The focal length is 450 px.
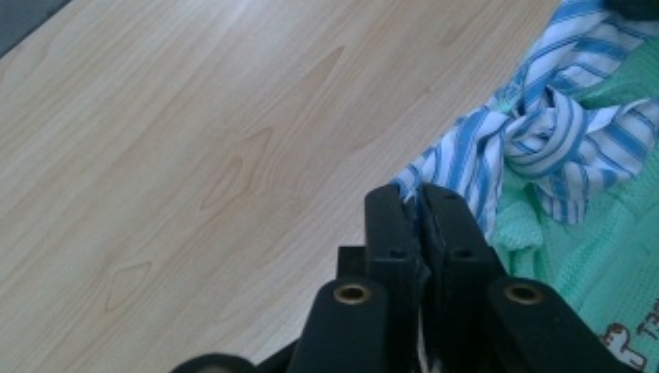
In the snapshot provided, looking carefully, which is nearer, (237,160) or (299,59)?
(237,160)

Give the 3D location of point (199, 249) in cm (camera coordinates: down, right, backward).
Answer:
(3.3, -6.8, -24.0)

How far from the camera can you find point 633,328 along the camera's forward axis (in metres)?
0.19

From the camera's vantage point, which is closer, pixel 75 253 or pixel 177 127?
pixel 75 253

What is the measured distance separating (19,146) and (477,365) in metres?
0.30

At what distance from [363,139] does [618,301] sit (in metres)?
0.15

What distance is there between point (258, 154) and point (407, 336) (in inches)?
7.69

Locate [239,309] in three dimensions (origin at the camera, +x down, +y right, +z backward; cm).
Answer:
(6.1, -4.4, -22.4)

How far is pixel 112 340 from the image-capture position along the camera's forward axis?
0.23m

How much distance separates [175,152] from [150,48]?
0.08 meters

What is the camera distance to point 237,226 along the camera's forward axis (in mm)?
243

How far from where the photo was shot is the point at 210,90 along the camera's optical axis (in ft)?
0.92

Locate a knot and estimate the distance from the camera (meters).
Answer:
[541, 133], 0.102 meters

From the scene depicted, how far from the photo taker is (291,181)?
25.0 centimetres

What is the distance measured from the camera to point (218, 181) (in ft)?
0.84

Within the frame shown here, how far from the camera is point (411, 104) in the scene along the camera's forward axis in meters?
0.26

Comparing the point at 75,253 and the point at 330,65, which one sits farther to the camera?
the point at 330,65

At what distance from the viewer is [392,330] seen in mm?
77
